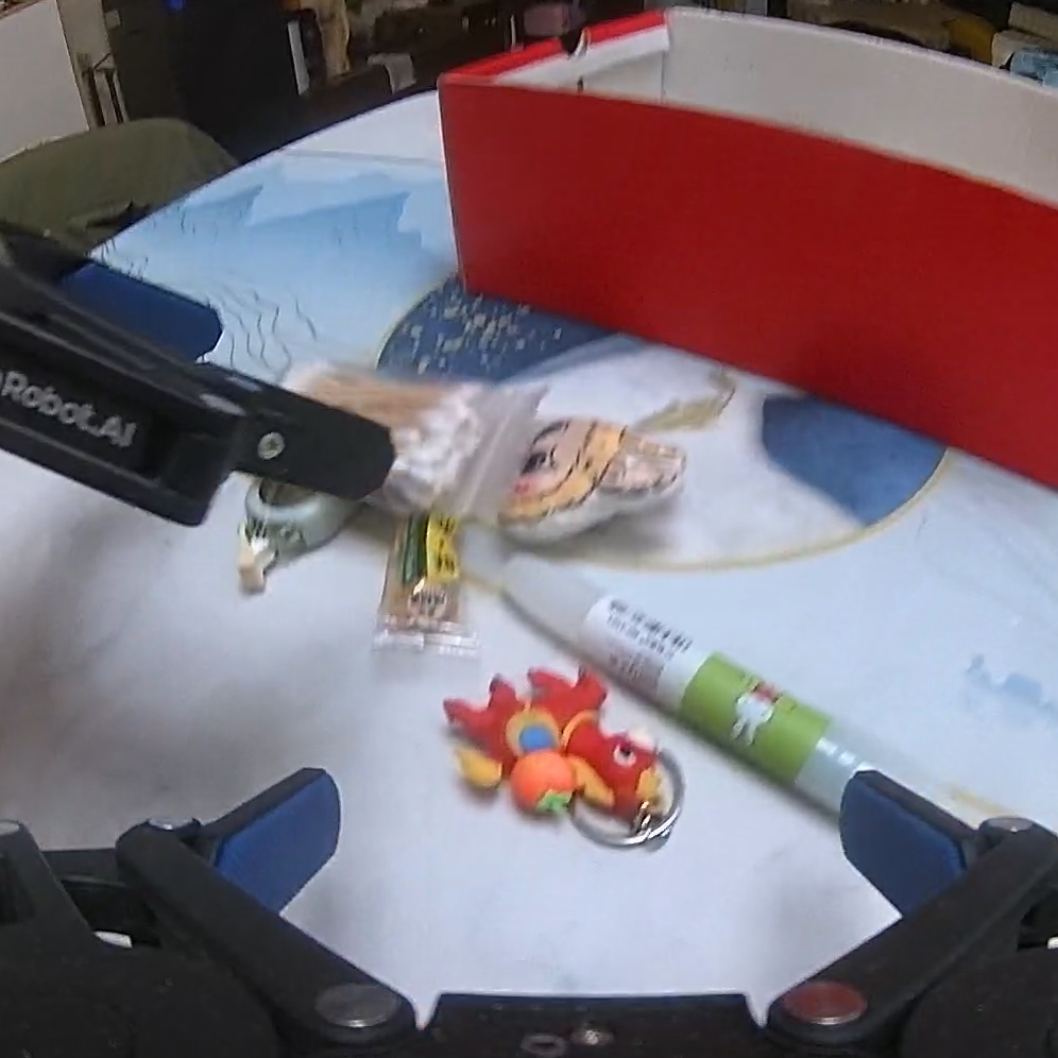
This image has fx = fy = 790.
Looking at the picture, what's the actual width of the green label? I'd estimate 1.9 cm.
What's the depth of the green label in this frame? Roughly 19.1 cm.
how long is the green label 3.5 cm.
